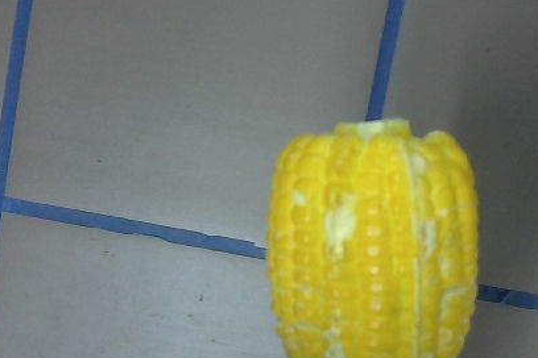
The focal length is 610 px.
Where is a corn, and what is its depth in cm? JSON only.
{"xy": [375, 236], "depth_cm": 13.6}
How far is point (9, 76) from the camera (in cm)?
40.7
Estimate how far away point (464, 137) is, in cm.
39.1
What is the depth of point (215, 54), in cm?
39.8
